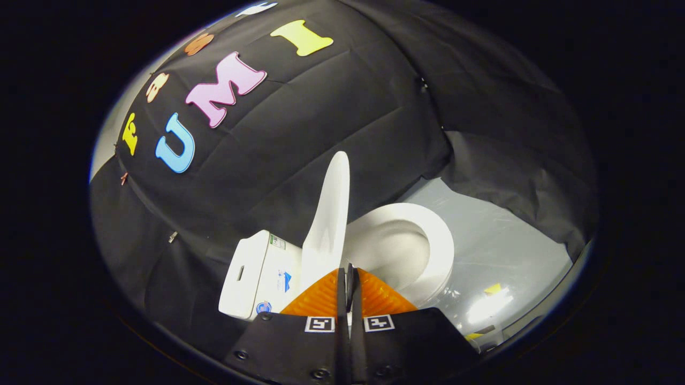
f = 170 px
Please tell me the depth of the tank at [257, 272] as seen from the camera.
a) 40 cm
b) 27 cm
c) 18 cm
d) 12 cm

a

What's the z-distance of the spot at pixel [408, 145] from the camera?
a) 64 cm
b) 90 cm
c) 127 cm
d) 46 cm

b

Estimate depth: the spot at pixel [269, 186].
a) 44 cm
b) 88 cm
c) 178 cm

b

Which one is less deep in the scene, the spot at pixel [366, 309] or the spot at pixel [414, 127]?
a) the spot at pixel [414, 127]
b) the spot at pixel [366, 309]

b

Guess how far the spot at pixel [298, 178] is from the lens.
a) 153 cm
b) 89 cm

b

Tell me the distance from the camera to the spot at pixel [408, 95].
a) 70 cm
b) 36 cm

a

